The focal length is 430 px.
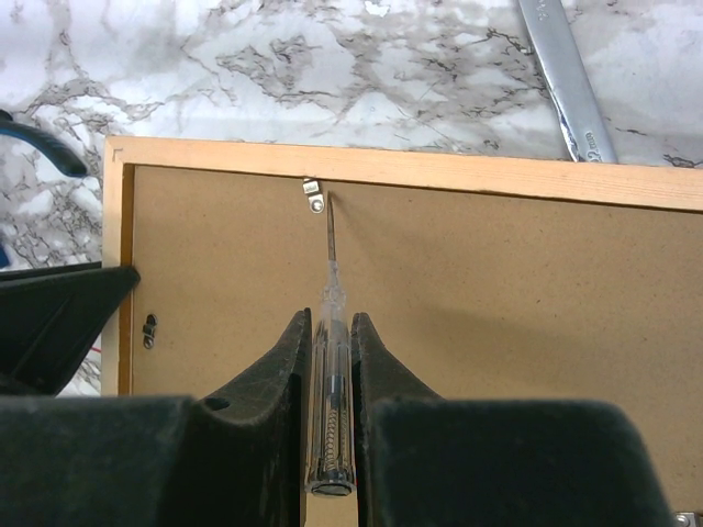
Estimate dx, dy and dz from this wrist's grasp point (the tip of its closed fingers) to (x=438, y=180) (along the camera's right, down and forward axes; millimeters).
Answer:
(41, -56, 32)

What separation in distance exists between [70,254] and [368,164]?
0.272m

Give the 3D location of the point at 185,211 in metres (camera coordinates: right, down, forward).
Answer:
(-0.094, -0.031, 0.238)

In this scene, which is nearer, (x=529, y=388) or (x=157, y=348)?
(x=529, y=388)

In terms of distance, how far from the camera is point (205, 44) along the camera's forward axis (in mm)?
290

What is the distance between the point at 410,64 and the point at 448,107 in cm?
3.5

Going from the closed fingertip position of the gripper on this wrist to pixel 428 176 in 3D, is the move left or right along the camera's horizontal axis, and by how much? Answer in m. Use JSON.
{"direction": "right", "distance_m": 0.037}

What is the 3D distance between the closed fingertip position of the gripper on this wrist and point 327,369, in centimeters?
3.5

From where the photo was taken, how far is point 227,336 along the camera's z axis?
0.239 m

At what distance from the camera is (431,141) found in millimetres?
243

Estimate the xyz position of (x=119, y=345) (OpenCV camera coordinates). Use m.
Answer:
(-0.141, 0.047, 0.256)

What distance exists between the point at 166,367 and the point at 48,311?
0.070 metres

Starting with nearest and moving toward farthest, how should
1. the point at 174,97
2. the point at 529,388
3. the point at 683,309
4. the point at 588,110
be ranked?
the point at 683,309
the point at 529,388
the point at 588,110
the point at 174,97

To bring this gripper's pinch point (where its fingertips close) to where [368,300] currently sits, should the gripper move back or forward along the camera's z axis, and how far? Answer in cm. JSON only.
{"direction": "forward", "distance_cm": 5.9}

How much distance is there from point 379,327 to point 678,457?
0.432 ft

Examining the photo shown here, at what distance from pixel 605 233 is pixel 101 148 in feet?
1.105

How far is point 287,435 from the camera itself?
6.9 centimetres

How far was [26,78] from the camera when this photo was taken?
346mm

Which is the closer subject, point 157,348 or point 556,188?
point 556,188

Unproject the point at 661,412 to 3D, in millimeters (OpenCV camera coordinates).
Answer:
(123, 58, 170)

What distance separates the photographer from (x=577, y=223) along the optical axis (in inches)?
6.78

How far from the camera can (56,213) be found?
1.109 ft

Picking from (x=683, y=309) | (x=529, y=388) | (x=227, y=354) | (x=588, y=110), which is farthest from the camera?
(x=227, y=354)

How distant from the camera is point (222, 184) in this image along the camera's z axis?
0.228 metres

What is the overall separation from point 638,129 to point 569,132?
0.106 feet

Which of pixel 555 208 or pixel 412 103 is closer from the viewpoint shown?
pixel 555 208

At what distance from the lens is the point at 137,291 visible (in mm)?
256
